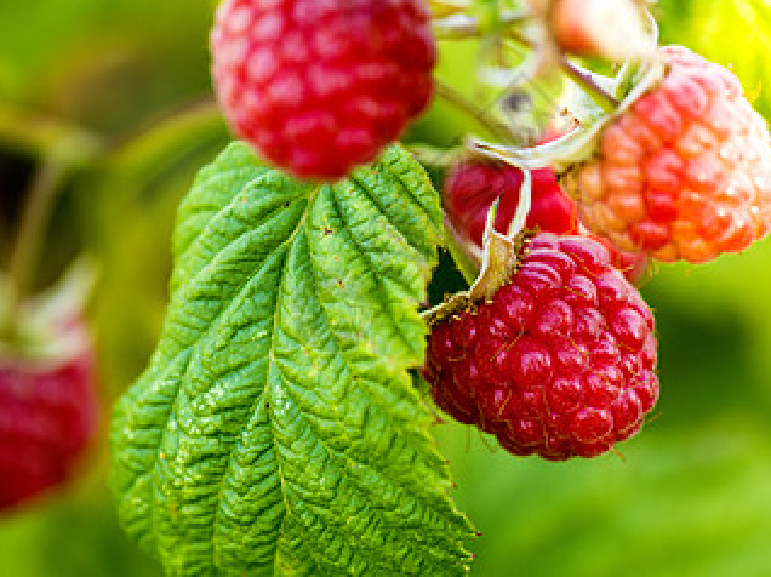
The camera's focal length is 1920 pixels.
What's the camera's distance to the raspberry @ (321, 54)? About 5.8 inches.
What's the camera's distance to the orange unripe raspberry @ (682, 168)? About 6.4 inches.
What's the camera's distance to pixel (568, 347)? About 6.8 inches.
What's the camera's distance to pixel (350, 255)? About 6.9 inches.
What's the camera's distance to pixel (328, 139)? About 5.8 inches.
